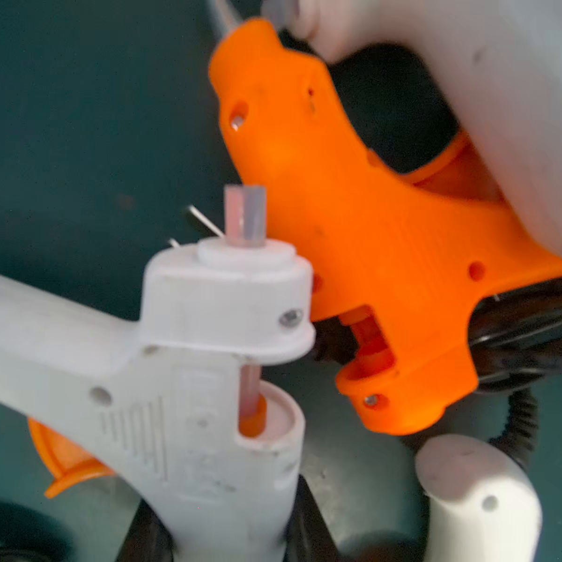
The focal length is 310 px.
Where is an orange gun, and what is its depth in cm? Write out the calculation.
Pixel: (411, 248)
Edges: (217, 47), (467, 342)
Size in pixels = √((467 − 217)² + (342 − 47)²) = 387 px
Actual size ≈ 8.5 cm
Depth = focal length × actual size / size in pixels = 310 × 8.5 / 387 = 6.8 cm
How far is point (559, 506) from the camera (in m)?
0.11
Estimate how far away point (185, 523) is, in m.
0.06
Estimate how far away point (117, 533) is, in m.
0.11
